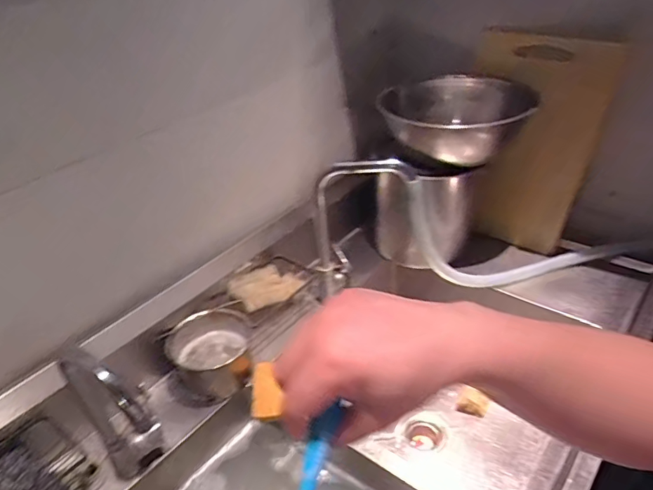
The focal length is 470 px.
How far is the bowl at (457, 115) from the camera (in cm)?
104.4
